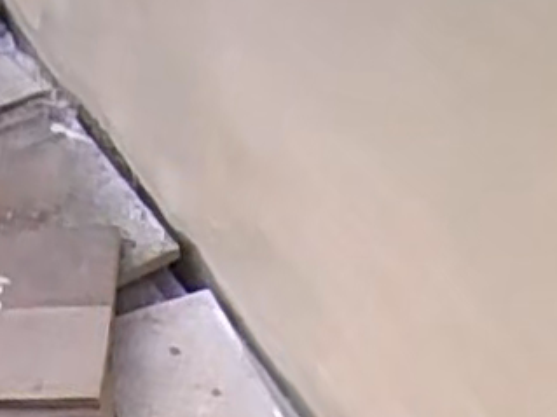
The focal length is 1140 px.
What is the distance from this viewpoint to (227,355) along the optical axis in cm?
69.2

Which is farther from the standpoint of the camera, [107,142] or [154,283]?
[107,142]

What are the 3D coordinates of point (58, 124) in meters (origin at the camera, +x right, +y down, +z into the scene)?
(-0.169, -0.064, 0.868)

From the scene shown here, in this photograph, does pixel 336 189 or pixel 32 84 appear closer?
pixel 336 189

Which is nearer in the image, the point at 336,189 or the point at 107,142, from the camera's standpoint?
the point at 336,189

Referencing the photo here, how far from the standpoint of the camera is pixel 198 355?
68.9cm

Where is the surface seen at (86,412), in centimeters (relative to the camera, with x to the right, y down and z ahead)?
(-10.7, 11.3, 63.3)

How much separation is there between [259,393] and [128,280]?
0.13 metres

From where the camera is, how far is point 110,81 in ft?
2.69

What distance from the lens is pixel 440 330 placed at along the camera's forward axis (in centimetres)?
53.4

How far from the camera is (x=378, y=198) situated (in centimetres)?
54.3

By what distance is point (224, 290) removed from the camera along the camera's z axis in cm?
73.5

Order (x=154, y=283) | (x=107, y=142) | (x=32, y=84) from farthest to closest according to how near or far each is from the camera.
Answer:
(x=32, y=84), (x=107, y=142), (x=154, y=283)

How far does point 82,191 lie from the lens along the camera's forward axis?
30.95 inches

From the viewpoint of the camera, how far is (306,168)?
596 millimetres

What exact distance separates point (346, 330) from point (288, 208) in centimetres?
7.6

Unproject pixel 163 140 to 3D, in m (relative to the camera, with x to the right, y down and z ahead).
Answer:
(-0.077, -0.046, 0.760)

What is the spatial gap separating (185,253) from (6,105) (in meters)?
0.23

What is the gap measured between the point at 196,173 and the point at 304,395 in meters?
0.16

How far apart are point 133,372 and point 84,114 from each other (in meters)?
0.26

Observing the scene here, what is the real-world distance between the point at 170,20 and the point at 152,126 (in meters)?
0.11

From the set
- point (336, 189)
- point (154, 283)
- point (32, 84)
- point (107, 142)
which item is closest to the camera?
point (336, 189)

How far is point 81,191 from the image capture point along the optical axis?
787 millimetres
